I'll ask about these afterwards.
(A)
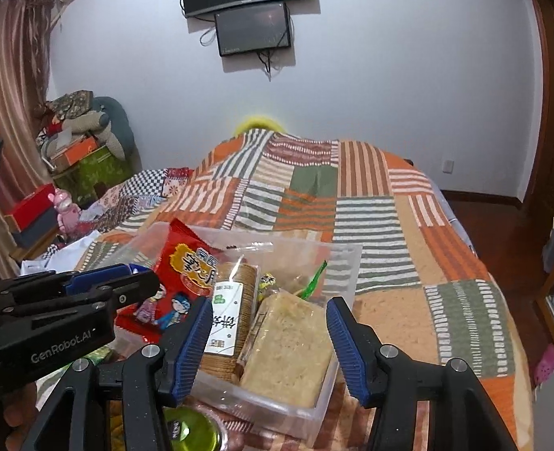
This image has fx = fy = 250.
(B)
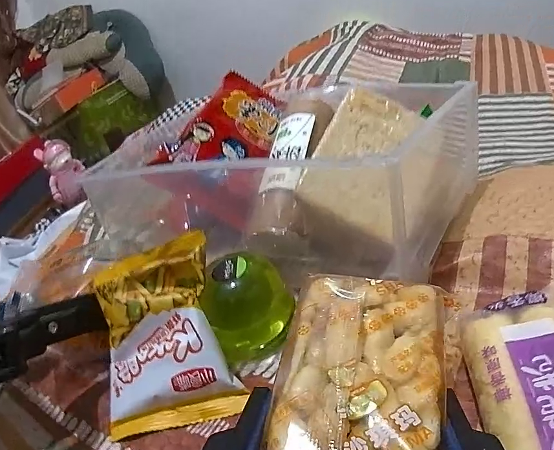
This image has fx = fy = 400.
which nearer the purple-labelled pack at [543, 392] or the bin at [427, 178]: the purple-labelled pack
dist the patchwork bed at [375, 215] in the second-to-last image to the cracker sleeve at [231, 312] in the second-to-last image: 14.0 inches
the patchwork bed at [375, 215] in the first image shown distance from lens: 17.6 inches
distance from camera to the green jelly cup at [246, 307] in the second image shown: 6.9 inches
